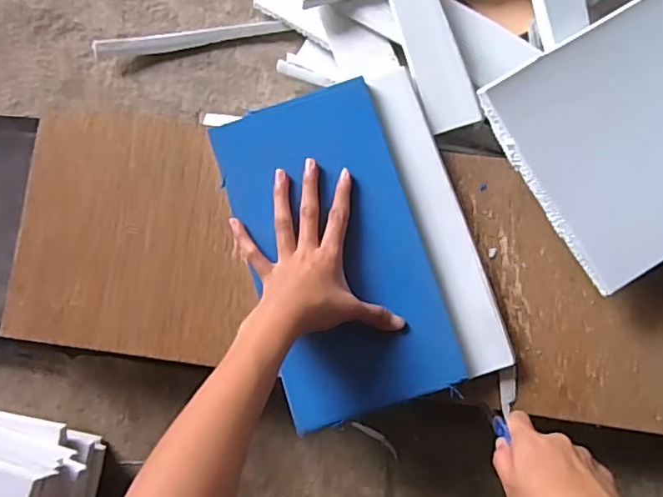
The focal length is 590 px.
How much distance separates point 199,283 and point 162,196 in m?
0.092

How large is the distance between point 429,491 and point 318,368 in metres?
0.182

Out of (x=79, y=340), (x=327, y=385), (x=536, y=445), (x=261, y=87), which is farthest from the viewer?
(x=261, y=87)

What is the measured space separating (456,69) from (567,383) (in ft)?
0.970

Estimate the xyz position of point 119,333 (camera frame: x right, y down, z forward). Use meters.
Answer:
(-0.197, 0.079, 0.551)

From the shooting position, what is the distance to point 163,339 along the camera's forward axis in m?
0.548

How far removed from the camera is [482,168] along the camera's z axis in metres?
0.550

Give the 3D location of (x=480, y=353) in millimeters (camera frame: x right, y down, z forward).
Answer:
(128, 91, 512)

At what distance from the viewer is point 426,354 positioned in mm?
501

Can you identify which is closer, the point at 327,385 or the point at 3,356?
the point at 327,385

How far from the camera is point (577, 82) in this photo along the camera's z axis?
1.744ft

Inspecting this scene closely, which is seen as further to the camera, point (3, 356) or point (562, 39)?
point (3, 356)

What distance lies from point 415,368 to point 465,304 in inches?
2.81

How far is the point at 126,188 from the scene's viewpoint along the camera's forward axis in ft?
1.863

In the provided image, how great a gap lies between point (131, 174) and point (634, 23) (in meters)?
0.479

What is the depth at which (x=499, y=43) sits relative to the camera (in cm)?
56.1

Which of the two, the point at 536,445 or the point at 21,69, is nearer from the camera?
the point at 536,445

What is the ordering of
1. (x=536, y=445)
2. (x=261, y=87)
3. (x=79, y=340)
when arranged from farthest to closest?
(x=261, y=87) → (x=79, y=340) → (x=536, y=445)

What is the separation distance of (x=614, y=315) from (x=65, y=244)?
504 mm

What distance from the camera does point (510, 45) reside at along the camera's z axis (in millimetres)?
560

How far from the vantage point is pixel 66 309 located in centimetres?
55.4

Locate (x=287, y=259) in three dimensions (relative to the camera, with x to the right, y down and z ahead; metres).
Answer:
(-0.038, 0.010, 0.507)

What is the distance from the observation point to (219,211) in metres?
0.560
